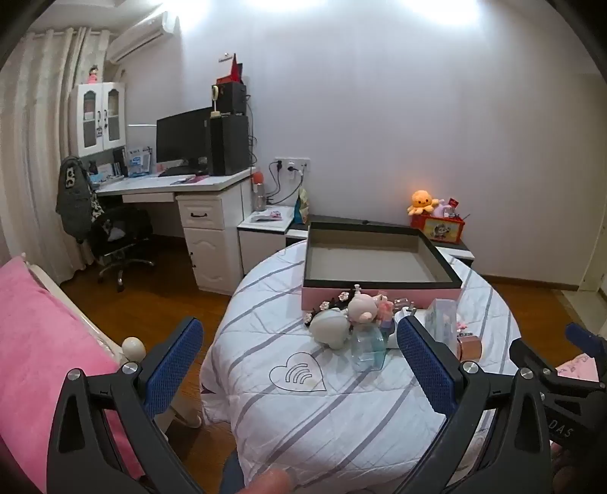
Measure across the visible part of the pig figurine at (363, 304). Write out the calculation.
True size ≈ 4.0 cm
Opposite edges: (357, 323), (367, 294)
Size in pixels = √((367 - 357)² + (323 - 294)²) = 31 px
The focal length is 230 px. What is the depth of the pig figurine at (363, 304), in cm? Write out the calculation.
Depth = focal length × true size / size in pixels = 230 × 4.0 / 31 = 29.7 cm
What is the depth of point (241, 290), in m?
0.410
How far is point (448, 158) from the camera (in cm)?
124.1
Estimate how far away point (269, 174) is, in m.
1.560
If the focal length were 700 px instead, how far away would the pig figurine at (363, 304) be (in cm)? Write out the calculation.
Depth = focal length × true size / size in pixels = 700 × 4.0 / 31 = 90.3 cm
